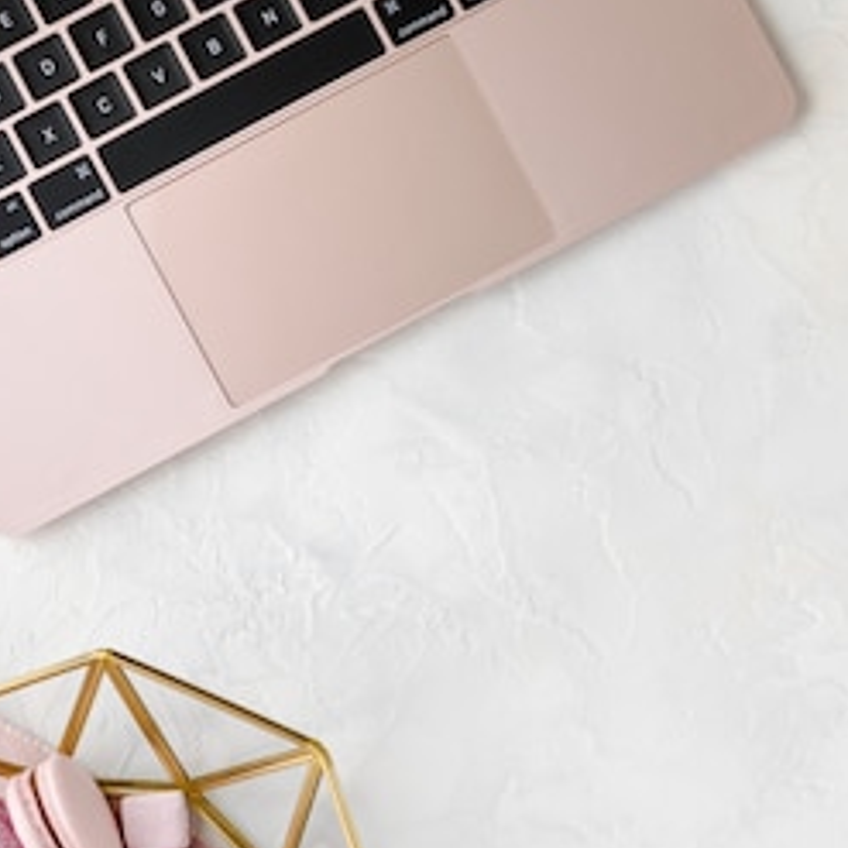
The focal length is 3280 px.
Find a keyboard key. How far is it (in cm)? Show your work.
Location: (242, 101)
Edges: (111, 169), (375, 32)
Apparent span = √((375 - 111)² + (169 - 32)²) = 297 px
True span ≈ 9.0 cm
Distance from the camera = focal length · true span / apparent span = 3280 · 9.0 / 297 = 99.4 cm
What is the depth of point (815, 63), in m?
1.016
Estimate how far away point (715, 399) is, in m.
1.021
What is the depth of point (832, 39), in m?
1.016
